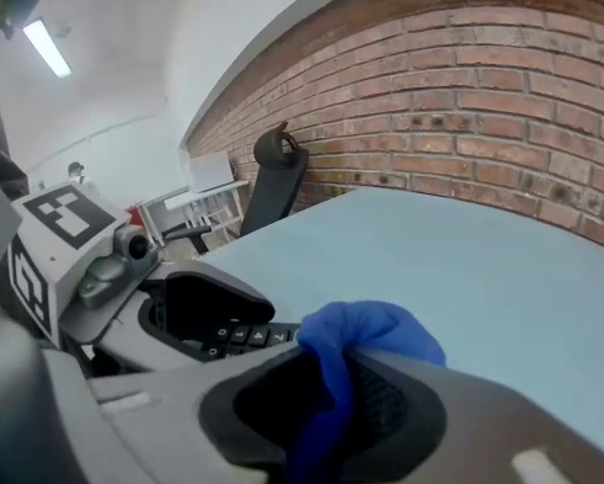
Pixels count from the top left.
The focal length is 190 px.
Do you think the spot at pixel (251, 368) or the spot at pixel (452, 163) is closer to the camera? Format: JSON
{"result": "spot at pixel (251, 368)"}

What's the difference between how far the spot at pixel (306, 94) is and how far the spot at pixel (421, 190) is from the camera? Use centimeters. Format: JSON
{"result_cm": 17.9}

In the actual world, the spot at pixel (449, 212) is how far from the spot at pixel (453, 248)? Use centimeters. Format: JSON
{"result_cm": 16.5}

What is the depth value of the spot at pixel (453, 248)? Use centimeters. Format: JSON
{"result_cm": 24.3}

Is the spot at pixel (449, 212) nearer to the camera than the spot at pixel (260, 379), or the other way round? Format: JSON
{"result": "spot at pixel (260, 379)"}

